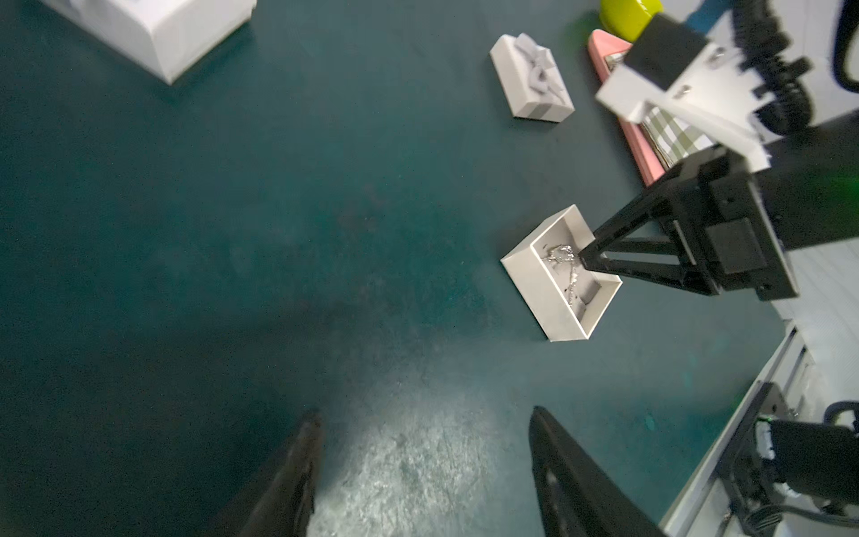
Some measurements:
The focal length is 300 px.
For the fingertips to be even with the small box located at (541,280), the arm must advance 12.2 cm.
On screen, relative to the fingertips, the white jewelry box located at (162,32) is higher.
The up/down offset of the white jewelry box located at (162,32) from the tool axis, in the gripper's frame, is 11.3 cm up.
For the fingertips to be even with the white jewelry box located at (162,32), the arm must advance 10.5 cm.
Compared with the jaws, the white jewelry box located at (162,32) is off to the left.
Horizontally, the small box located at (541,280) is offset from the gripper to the right.
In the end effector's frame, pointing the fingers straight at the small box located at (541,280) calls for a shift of 8.2 cm right and 2.1 cm down.
